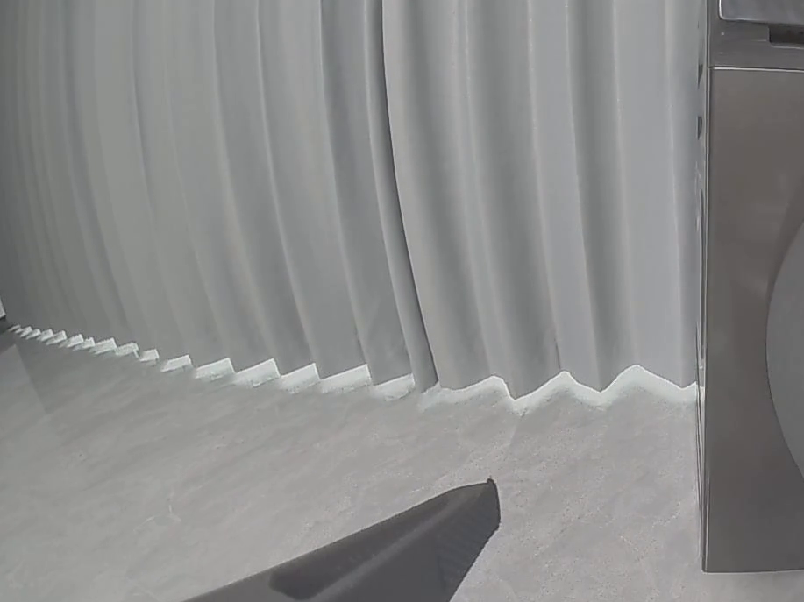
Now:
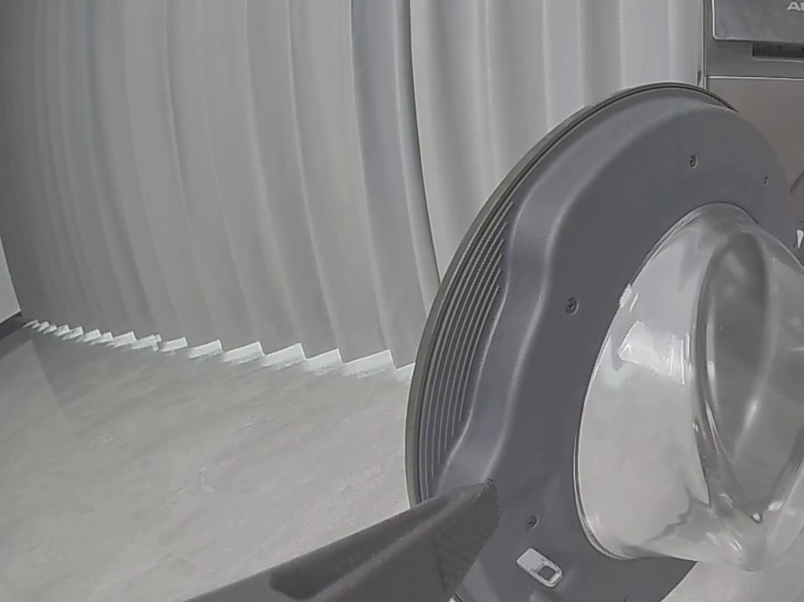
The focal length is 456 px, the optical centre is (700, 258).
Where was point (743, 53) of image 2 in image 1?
[756, 37]
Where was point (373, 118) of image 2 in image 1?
[344, 118]
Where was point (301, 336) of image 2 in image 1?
[274, 351]
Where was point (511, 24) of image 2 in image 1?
[492, 12]
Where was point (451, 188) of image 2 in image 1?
[428, 194]
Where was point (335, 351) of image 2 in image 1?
[311, 366]
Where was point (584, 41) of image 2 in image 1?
[572, 31]
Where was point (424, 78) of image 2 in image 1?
[397, 73]
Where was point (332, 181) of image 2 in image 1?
[303, 186]
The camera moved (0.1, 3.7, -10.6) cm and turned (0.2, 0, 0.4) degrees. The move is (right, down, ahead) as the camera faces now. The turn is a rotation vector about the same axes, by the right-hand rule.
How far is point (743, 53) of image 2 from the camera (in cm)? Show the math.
Same point in image 1: (756, 37)
Lens distortion: too large to triangulate
Depth by eye ~ 48.7 cm
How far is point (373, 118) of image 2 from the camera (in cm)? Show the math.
Same point in image 1: (344, 118)
Lens distortion: too large to triangulate
Depth by eye ~ 93.5 cm
